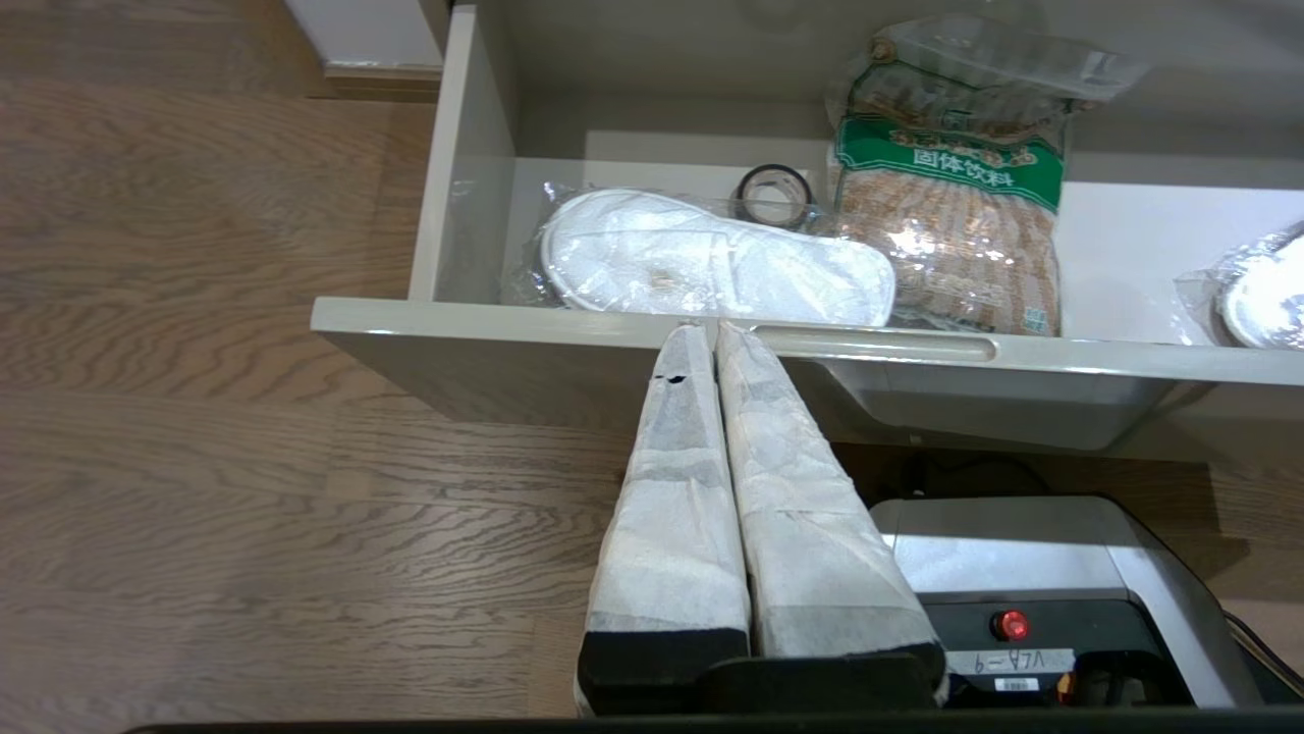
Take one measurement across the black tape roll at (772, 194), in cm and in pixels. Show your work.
Actual size ≈ 6.7 cm
Endpoints: (738, 187), (812, 202)
Size in pixels = sqrt((812 - 738)^2 + (202 - 187)^2) = 76 px
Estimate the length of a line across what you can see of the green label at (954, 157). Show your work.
Actual size ≈ 18.7 cm
Endpoints: (838, 136), (1062, 178)
Size in pixels = sqrt((1062 - 838)^2 + (178 - 136)^2) = 228 px
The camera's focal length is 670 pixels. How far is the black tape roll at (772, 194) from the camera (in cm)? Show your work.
Depth = focal length * actual size / size in pixels = 670 * 6.7 / 76 = 59.1 cm
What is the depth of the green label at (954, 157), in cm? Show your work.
Depth = focal length * actual size / size in pixels = 670 * 18.7 / 228 = 55.0 cm
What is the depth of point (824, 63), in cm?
52.7
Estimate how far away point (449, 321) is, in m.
0.346
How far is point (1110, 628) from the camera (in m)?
0.628
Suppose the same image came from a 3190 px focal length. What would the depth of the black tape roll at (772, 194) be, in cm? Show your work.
Depth = focal length * actual size / size in pixels = 3190 * 6.7 / 76 = 281.2 cm
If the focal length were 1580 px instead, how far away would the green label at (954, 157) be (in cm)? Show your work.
Depth = focal length * actual size / size in pixels = 1580 * 18.7 / 228 = 129.6 cm
